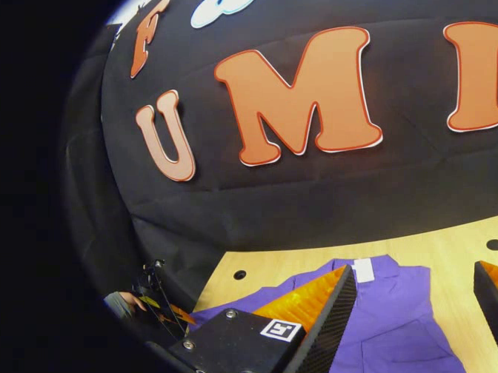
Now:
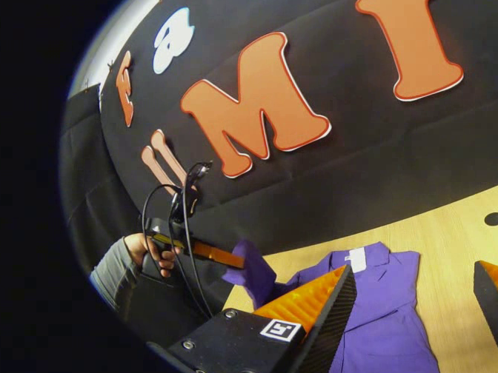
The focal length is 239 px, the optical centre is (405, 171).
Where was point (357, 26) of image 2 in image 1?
[437, 50]
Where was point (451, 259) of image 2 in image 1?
[457, 273]
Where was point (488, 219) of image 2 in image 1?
[489, 244]
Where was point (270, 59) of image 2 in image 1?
[345, 54]
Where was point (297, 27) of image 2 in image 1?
[382, 30]
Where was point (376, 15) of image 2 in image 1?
[457, 46]
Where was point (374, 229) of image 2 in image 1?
[376, 241]
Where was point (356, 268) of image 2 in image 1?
[363, 276]
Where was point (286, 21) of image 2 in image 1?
[372, 19]
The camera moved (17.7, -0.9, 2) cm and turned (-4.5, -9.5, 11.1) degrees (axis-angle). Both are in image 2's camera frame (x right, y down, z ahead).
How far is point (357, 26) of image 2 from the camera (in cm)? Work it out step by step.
Same point in image 1: (437, 50)
Lens distortion: too large to triangulate
Estimated depth ~ 39.1 cm
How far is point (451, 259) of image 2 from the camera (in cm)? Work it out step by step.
Same point in image 1: (457, 273)
Lens distortion: too large to triangulate
Estimated depth ~ 53.0 cm
